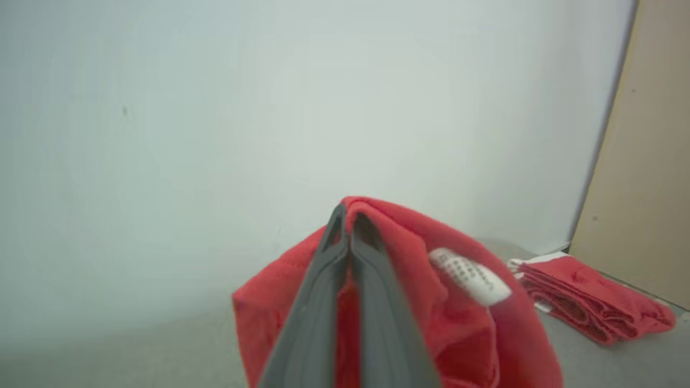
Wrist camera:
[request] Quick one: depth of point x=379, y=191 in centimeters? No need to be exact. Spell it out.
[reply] Fifty-seven centimetres
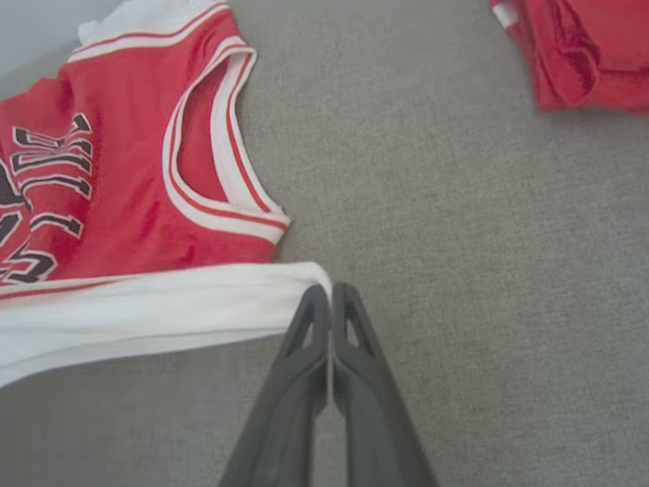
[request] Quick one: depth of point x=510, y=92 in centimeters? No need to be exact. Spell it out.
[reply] Twenty-two centimetres
